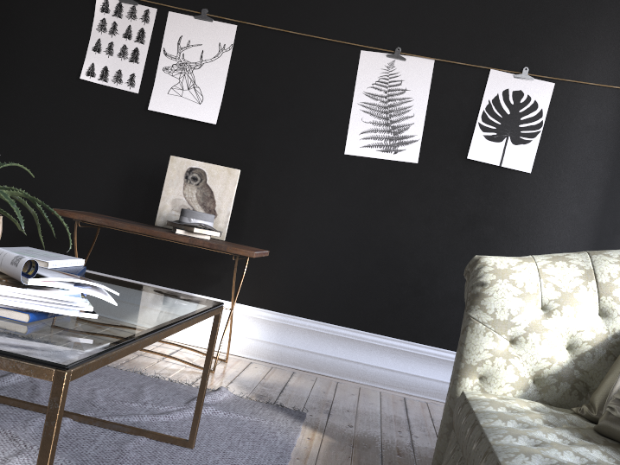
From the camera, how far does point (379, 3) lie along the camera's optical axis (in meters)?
4.88

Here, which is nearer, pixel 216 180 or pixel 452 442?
pixel 452 442

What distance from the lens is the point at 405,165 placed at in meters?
4.86

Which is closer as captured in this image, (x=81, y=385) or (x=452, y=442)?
(x=452, y=442)

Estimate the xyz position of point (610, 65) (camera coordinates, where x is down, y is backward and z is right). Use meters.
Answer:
(-1.02, -4.75, 1.84)

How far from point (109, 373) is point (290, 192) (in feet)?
5.77

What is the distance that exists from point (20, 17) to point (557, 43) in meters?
3.44

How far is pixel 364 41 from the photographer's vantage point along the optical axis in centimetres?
489

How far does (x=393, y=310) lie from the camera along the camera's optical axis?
485 cm

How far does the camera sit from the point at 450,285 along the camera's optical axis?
4.82 metres

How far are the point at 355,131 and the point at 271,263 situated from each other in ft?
3.25

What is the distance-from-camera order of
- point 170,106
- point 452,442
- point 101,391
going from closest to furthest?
point 452,442
point 101,391
point 170,106

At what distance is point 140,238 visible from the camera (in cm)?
500

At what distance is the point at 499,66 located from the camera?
481 cm

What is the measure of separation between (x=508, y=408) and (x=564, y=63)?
2874 mm

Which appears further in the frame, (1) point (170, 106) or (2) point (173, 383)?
(1) point (170, 106)

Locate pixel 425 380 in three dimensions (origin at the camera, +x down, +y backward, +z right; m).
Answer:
(0.94, -4.80, 0.73)

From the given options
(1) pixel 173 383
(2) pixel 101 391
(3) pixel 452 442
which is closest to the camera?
(3) pixel 452 442

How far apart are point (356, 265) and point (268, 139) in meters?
0.98

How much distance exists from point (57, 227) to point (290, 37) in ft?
6.41

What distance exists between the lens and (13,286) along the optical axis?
168 cm

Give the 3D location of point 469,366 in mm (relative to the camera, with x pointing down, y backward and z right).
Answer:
(518, -2947, 616)

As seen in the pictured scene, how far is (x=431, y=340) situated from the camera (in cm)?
483
